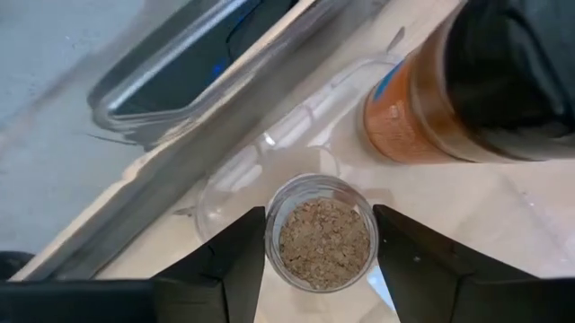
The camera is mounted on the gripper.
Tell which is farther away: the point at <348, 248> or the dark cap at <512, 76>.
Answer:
The point at <348, 248>.
